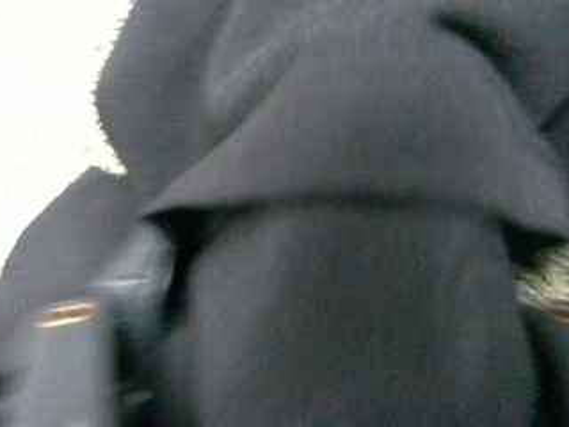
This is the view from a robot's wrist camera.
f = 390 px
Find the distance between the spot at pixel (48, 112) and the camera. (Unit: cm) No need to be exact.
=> 15 cm.
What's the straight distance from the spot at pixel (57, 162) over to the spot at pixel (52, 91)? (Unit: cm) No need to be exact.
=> 3 cm.
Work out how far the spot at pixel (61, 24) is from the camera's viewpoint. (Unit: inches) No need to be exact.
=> 6 in.
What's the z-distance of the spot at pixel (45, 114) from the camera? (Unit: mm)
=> 151 mm.
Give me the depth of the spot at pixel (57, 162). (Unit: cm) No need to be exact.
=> 15 cm.
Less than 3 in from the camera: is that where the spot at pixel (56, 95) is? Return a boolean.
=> False
